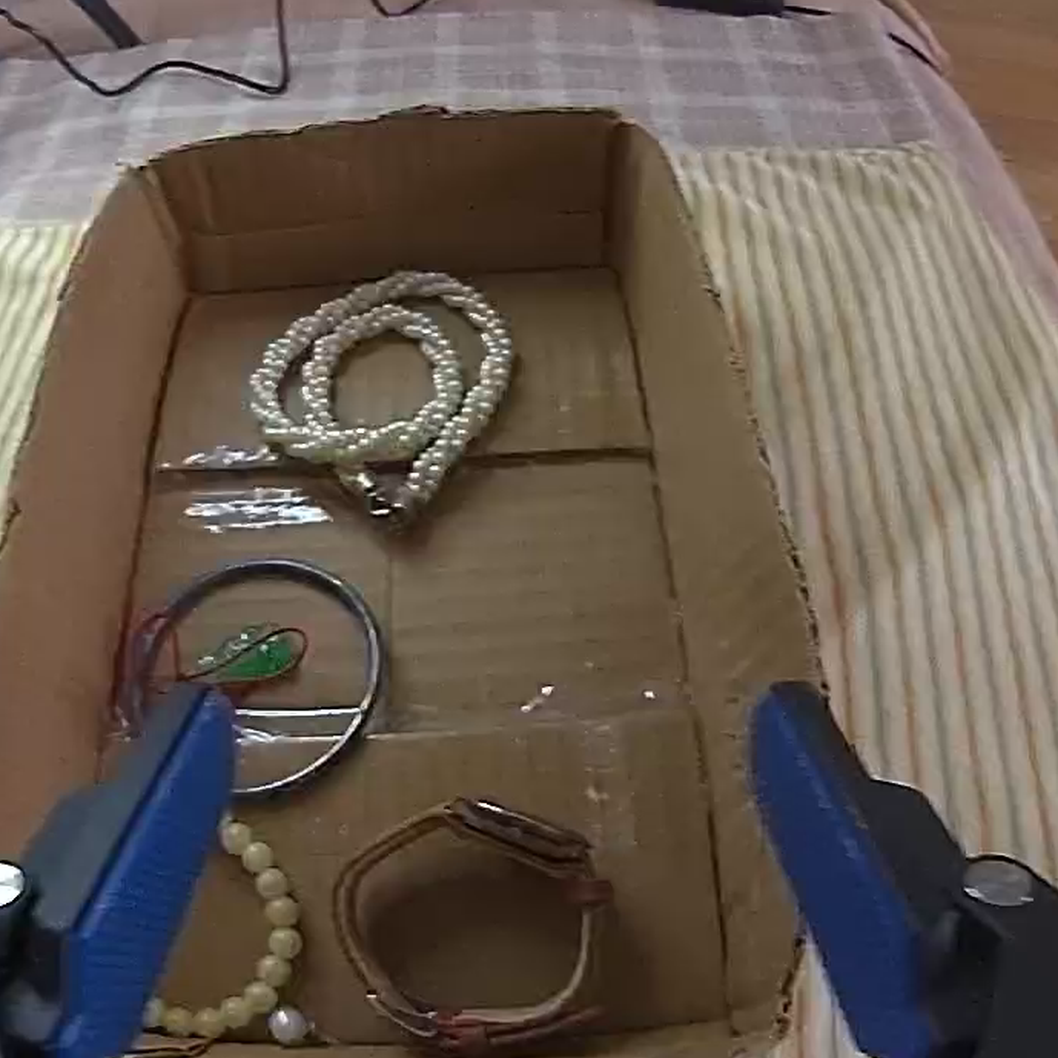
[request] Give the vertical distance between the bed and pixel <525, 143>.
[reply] 5.3 centimetres
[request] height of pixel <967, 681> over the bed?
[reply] 0.0 centimetres
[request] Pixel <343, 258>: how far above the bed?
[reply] 1.5 centimetres
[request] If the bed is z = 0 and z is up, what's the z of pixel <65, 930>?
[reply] 15.0 centimetres
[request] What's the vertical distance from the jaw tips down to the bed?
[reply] 10.2 centimetres
